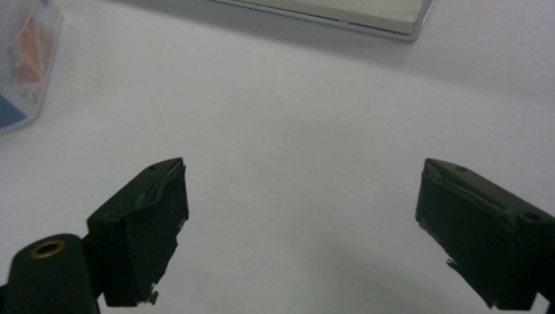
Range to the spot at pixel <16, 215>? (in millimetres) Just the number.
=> 162
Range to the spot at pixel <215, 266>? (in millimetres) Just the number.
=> 138
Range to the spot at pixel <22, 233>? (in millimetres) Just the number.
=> 156
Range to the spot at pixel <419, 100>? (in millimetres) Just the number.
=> 190
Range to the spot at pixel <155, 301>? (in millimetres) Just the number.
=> 131
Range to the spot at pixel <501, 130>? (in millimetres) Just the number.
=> 172
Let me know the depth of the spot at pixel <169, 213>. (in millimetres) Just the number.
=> 81
